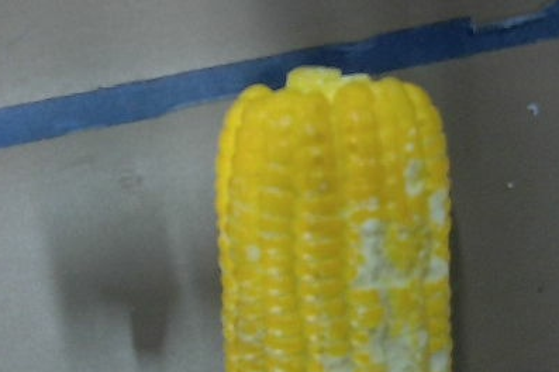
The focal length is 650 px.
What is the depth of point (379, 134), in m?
0.126
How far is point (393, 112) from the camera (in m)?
0.127
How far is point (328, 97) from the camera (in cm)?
13.0
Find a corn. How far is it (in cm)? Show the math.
Pixel: (333, 193)
Edge pixels: (223, 281), (448, 281)
Size in the image = 448 - 223 = 225 px
True size ≈ 4.6 cm
Depth = focal length × true size / size in the image = 650 × 4.6 / 225 = 13.3 cm
